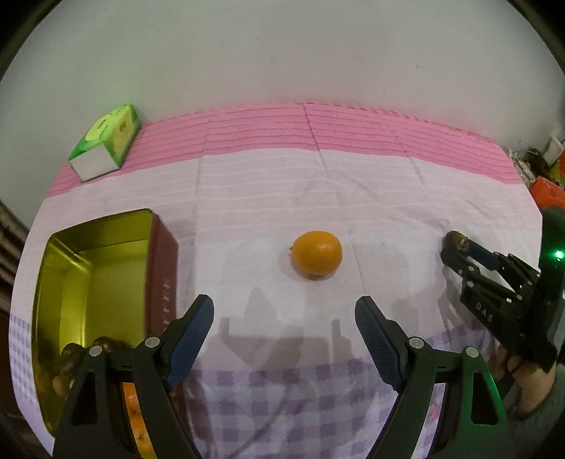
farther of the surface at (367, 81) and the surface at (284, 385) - The surface at (367, 81).
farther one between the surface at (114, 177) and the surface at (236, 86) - The surface at (236, 86).
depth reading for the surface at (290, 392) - 13 cm.
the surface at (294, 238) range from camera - 20 cm.
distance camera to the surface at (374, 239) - 20 cm.
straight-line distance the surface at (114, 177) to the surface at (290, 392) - 35 cm.
